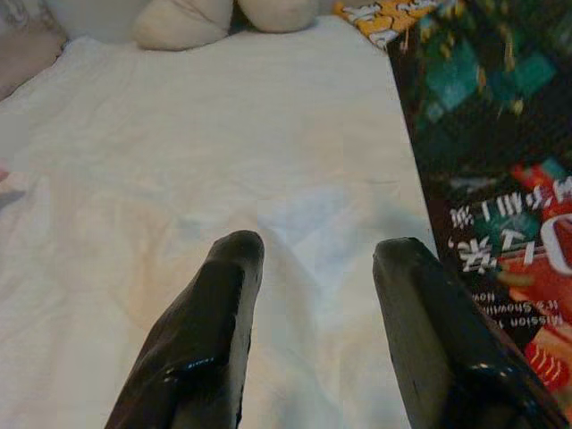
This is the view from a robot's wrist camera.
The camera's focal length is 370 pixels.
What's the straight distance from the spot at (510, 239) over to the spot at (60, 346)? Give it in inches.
Approximately 11.8 in
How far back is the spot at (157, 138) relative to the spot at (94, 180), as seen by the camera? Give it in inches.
Approximately 3.1 in
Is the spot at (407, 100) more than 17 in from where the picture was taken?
No
